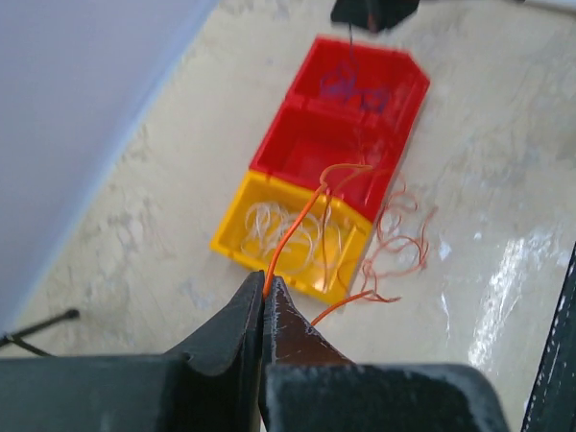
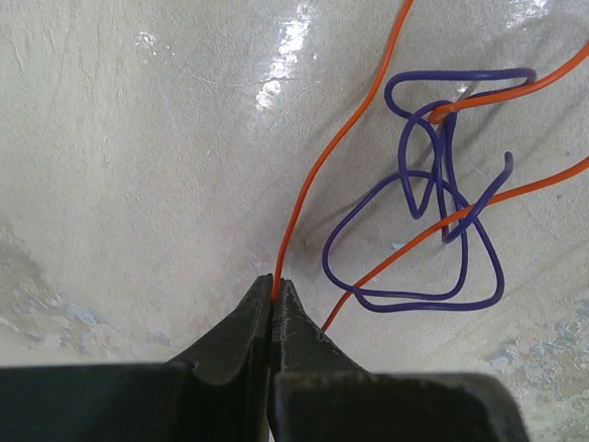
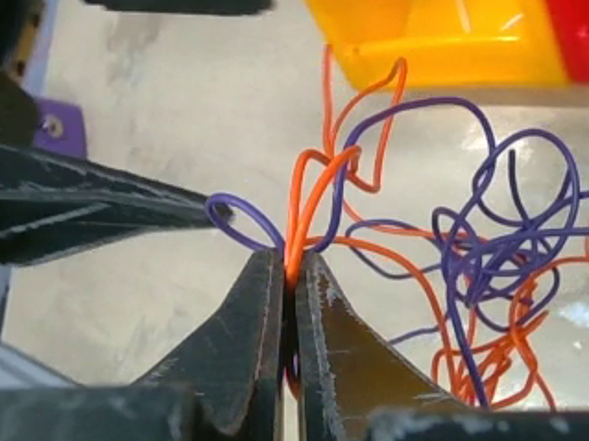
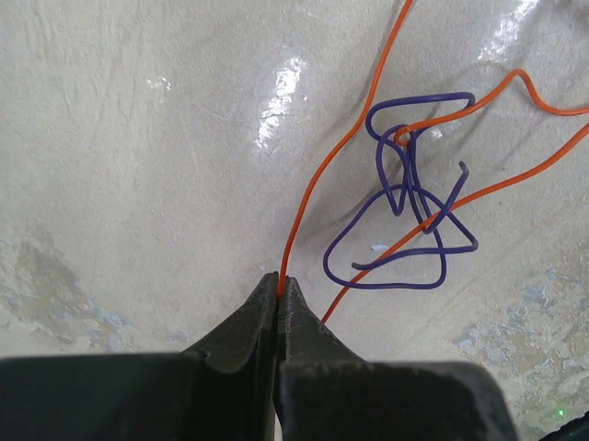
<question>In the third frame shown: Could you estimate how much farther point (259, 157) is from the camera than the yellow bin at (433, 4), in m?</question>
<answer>Roughly 0.089 meters.</answer>
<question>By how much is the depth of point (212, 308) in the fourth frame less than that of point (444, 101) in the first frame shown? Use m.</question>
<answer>0.373 meters.</answer>
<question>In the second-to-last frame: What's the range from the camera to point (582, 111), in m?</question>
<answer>Roughly 0.328 meters.</answer>
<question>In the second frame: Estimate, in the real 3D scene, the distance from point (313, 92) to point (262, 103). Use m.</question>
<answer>Roughly 0.018 meters.</answer>
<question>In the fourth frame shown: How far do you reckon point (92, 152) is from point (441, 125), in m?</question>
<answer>Roughly 0.153 meters.</answer>
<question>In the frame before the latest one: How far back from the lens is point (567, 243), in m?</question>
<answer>Roughly 0.327 meters.</answer>
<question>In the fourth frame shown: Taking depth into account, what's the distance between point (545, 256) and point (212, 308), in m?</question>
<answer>Roughly 0.163 meters.</answer>
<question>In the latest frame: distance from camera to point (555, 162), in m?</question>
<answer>Roughly 0.130 meters.</answer>
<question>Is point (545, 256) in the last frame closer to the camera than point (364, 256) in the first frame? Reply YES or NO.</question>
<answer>YES.</answer>
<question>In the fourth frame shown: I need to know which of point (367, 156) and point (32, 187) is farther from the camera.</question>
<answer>Point (32, 187).</answer>
